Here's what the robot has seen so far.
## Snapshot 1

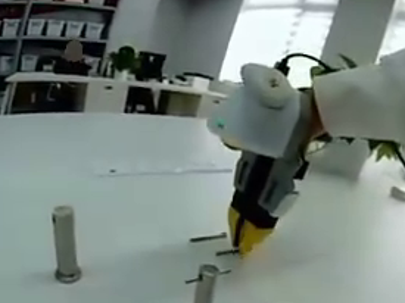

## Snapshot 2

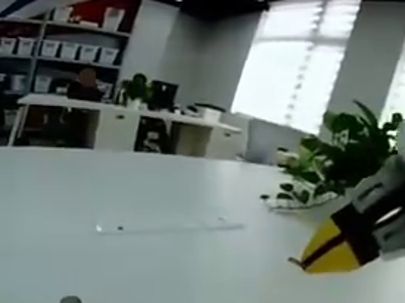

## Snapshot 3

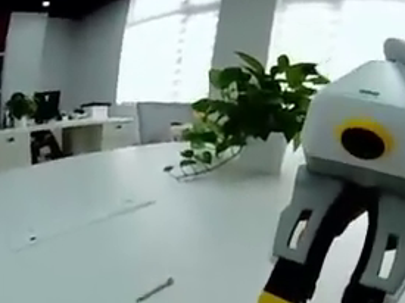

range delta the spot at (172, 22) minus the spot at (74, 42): -63.3 in.
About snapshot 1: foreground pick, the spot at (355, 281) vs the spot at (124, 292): The spot at (124, 292).
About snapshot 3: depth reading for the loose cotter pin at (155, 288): 12.2 in.
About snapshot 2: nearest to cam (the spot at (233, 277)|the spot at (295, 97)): The spot at (233, 277).
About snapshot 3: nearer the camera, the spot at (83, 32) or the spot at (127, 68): The spot at (127, 68).
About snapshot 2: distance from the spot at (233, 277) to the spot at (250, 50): 177.5 in.
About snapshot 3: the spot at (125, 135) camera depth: 132.6 in.
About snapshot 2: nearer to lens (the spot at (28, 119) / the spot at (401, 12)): The spot at (401, 12).
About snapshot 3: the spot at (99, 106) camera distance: 150.6 in.
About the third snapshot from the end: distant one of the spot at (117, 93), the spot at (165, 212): The spot at (117, 93).
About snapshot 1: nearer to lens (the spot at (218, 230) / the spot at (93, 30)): The spot at (218, 230).
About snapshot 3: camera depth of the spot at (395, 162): 5.3 in.
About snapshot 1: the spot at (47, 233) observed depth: 12.4 in.
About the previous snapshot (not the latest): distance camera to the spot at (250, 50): 178.7 in.
